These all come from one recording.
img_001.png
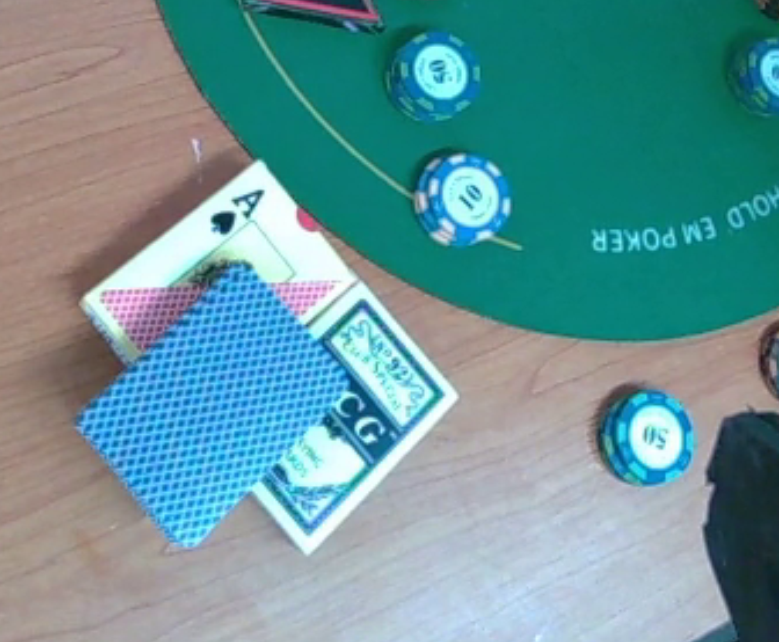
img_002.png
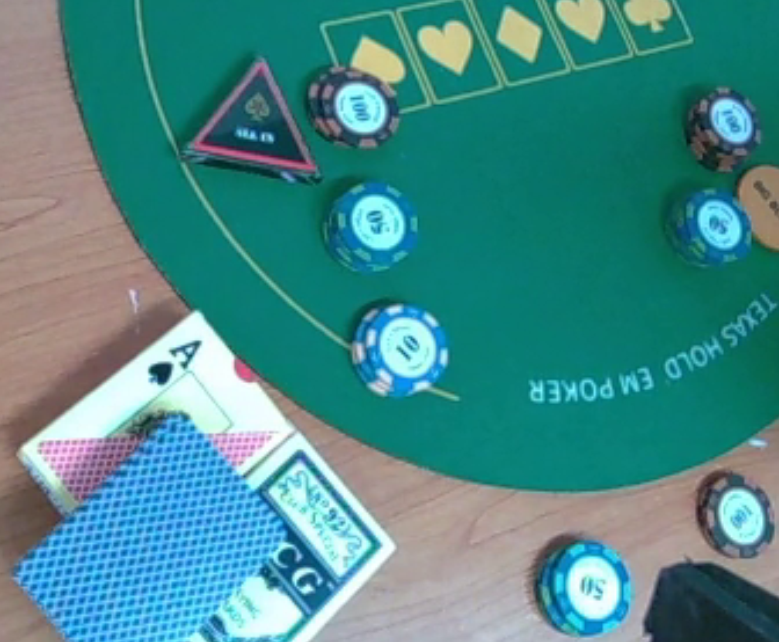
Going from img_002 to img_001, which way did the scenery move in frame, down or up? up
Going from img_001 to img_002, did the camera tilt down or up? up
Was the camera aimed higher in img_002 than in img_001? yes
